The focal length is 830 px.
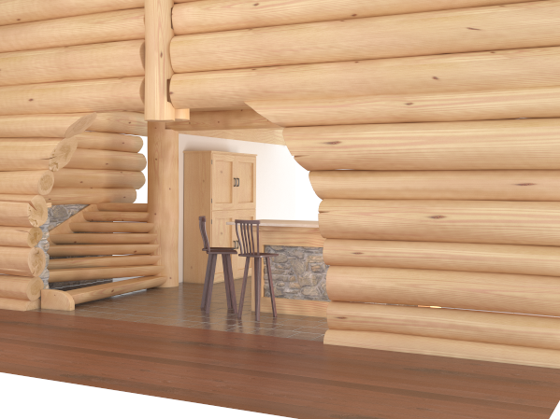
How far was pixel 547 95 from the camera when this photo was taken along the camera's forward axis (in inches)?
334

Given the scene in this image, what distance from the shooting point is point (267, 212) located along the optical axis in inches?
723

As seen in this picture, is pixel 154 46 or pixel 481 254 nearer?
pixel 481 254

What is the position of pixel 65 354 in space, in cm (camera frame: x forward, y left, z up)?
(850, 222, -151)

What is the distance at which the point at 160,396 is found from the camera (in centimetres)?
690

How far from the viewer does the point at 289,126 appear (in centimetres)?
980

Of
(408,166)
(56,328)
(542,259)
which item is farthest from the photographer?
(56,328)

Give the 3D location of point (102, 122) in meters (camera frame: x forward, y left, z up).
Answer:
(14.65, 3.19, 1.56)

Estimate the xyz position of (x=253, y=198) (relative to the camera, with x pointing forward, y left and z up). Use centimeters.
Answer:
(1638, 52, 22)

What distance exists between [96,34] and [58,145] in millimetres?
1628

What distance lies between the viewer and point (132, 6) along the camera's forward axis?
10677mm

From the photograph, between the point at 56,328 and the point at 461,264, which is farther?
the point at 56,328

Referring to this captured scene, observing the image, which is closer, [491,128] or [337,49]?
[491,128]

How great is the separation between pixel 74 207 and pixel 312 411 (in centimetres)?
882

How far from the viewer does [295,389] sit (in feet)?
23.8

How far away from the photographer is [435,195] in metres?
9.06

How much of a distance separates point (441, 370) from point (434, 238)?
151 cm

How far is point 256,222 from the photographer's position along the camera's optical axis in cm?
1086

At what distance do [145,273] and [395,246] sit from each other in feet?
19.7

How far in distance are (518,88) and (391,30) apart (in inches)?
58.0

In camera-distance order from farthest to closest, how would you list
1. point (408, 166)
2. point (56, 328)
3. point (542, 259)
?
point (56, 328) → point (408, 166) → point (542, 259)

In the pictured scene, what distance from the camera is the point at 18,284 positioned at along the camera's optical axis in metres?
11.4

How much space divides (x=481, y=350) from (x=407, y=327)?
2.66ft
